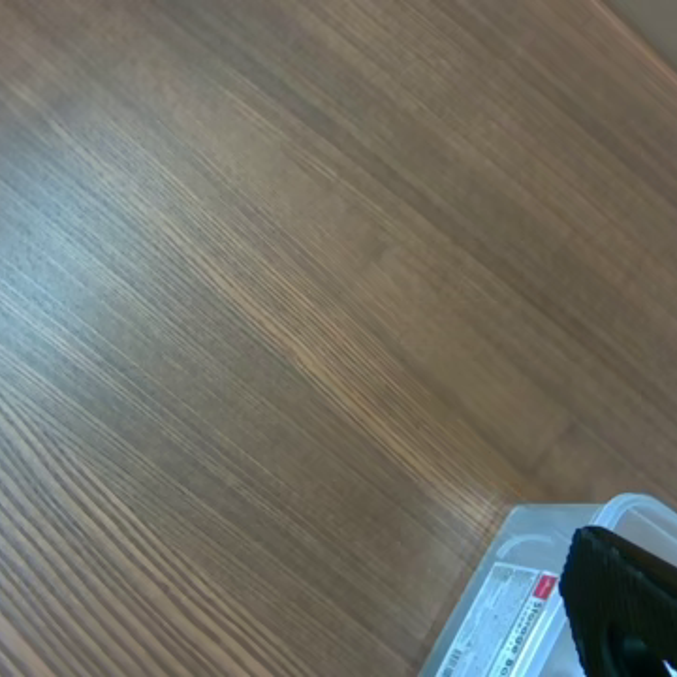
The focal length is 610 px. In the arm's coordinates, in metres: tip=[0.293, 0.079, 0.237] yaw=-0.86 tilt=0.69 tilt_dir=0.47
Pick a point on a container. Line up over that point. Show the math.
Container: at (508, 636)
Where the gripper would land: (189, 495)
Offset right in the image ≈ 0.149 m
Offset up in the image ≈ -0.062 m
Image right, in the arm's axes = (cos(yaw), sin(yaw)) = (cos(-0.86), sin(-0.86)) = (0.652, -0.758)
Image up, in the arm's axes = (-sin(yaw), cos(yaw)) = (0.758, 0.652)
Move = offset right · image right + offset up · image up = 0.149 · (0.652, -0.758) + (-0.062) · (0.758, 0.652) = (0.050, -0.153) m
Target = tip + move = (0.293, 0.079) + (0.050, -0.153) = (0.343, -0.074) m
Length of the move = √(0.050² + (-0.153)²) = 0.161 m
Lined up to begin with (within 0.02 m)? 0.161 ≥ 0.02, so no
